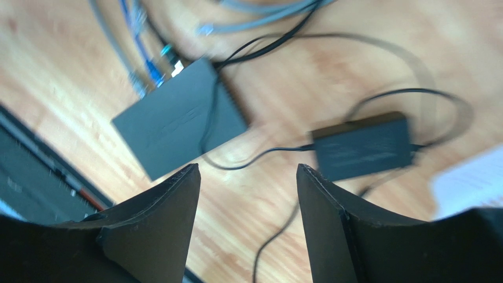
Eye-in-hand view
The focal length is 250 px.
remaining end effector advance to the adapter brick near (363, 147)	0.088 m
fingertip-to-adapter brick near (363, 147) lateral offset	right 0.126 m
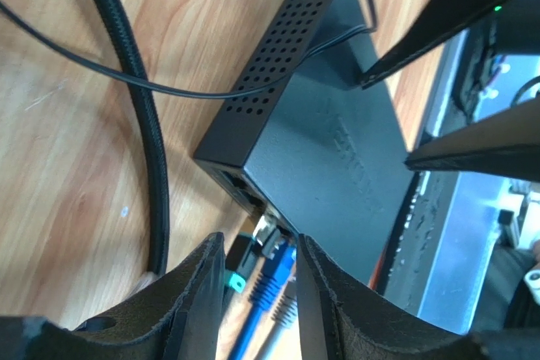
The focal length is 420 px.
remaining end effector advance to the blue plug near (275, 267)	0.017 m
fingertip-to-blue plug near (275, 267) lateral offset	right 0.007 m
